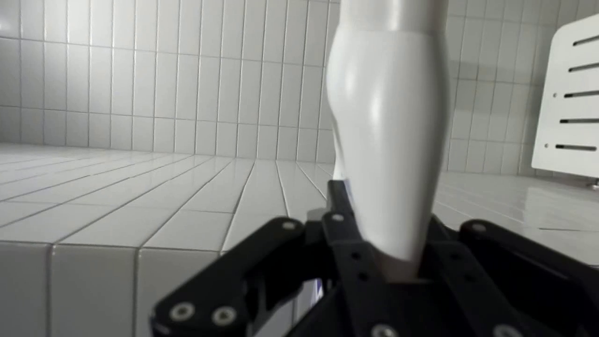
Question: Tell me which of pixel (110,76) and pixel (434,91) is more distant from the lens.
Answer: pixel (110,76)

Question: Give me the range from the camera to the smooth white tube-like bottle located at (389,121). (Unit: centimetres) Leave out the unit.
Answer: 10.5

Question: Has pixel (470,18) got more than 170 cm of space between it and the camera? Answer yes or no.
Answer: No.

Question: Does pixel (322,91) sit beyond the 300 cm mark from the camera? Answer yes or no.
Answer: No.

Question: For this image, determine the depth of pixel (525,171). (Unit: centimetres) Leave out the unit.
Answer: 132.5

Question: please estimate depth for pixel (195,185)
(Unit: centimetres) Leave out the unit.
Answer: 62.8

